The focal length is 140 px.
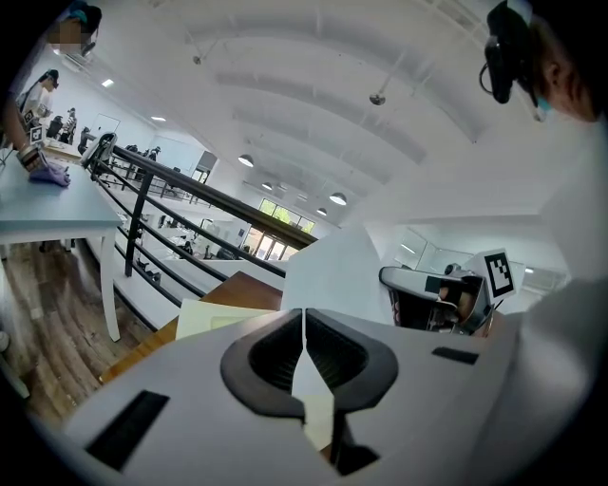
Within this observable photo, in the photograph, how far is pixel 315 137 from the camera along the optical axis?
3314mm

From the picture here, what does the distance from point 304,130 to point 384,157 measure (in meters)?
2.154

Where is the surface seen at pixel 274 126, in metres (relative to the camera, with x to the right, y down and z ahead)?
(-0.825, -3.308, 3.414)

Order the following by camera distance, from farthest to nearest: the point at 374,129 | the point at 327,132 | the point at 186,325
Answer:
the point at 327,132
the point at 374,129
the point at 186,325

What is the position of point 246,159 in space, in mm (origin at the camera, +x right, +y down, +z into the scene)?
(-1660, -2426, 3733)

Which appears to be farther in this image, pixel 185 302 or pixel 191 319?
pixel 185 302

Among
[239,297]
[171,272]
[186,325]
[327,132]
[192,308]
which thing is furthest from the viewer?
[327,132]

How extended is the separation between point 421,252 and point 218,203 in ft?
15.376

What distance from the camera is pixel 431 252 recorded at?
11.013 ft

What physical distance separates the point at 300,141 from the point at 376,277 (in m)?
4.591

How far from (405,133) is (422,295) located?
3.554 m

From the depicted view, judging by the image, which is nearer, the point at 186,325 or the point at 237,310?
the point at 186,325

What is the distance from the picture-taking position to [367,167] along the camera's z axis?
137.75 inches

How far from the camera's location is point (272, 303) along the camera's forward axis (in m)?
0.505

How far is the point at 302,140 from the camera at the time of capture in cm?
363.0

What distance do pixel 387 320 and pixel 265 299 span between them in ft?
1.495

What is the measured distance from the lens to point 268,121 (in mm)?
3274

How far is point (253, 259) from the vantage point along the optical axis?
0.706 m

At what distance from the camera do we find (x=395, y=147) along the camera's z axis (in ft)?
8.321

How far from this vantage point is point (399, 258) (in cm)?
342.8

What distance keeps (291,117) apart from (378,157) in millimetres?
2399

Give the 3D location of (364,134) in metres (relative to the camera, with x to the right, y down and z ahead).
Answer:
(1.370, -2.416, 2.622)

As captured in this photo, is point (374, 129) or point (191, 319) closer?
point (191, 319)
